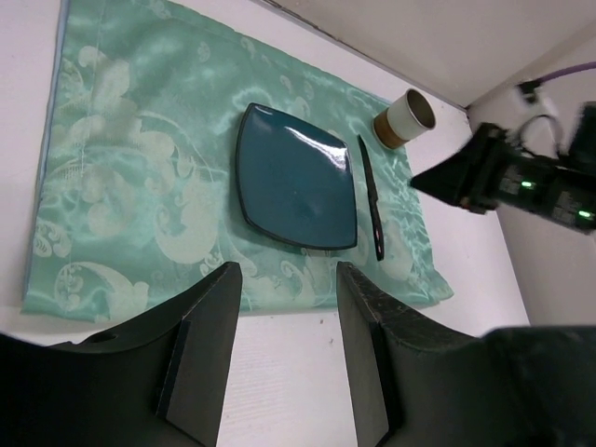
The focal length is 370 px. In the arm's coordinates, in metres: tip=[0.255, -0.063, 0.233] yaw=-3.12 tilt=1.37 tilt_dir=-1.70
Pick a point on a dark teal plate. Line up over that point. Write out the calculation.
Dark teal plate: pixel (294, 182)
Where the gripper would land: (145, 335)
Gap right in the picture: about 0.145 m
Gap up in the picture: about 0.199 m
Picture right, in the arm's axes = (cos(yaw), sin(yaw)) = (cos(-3.12), sin(-3.12)) = (-1.000, -0.022)
Picture up, in the arm's axes = (-sin(yaw), cos(yaw)) = (0.022, -1.000)
Move = gap right * picture right + gap up * picture up = 0.145 * (-1.000, -0.022) + 0.199 * (0.022, -1.000) = (-0.141, -0.202) m
New position = tip + move = (0.255, -0.063) + (-0.141, -0.202) = (0.114, -0.265) m
Length of the move = sqrt((-0.141)^2 + (-0.202)^2) = 0.246 m
Lined up before moving (within 0.02 m)? 0.246 >= 0.02, so no
